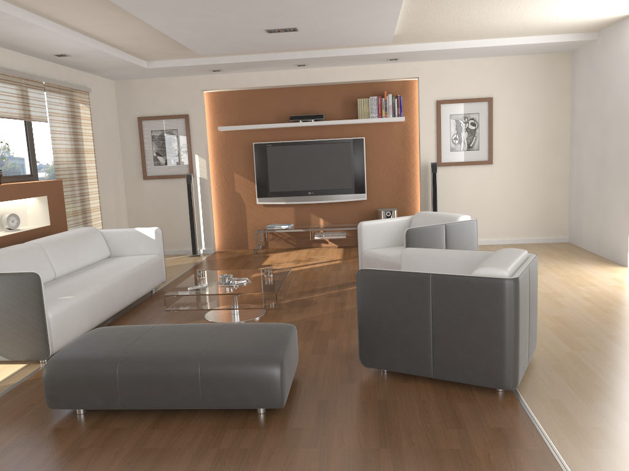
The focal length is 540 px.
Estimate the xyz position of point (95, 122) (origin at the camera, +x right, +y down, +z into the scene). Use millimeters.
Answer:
(-2847, -1466, 7083)

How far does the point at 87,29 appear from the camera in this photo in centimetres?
507

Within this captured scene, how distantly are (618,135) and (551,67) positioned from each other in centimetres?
170

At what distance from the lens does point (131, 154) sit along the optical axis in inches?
307

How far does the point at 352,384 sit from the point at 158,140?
18.4 ft

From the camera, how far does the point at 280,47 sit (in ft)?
19.4

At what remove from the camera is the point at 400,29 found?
5658mm

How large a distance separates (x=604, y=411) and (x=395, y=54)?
5.06 meters

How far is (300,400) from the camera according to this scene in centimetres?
301

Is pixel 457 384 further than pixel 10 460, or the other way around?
pixel 457 384

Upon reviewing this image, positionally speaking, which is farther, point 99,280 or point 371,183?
point 371,183

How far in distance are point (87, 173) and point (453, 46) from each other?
15.5 feet

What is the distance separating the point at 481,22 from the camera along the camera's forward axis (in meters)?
5.53

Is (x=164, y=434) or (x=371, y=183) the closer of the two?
(x=164, y=434)

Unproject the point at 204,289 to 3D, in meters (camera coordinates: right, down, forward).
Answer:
(-0.89, 0.44, 4.41)

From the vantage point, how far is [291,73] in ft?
24.4

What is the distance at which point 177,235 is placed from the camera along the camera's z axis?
7.92 meters

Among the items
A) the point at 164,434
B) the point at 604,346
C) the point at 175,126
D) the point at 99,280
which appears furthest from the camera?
the point at 175,126

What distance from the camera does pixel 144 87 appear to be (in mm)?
7642

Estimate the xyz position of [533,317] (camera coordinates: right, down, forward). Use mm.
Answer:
(1316, 497, 3275)

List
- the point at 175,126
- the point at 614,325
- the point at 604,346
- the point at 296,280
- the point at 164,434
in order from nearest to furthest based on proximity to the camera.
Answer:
the point at 164,434
the point at 604,346
the point at 614,325
the point at 296,280
the point at 175,126

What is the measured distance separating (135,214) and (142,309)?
3.22 meters

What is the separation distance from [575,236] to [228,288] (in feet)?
16.4
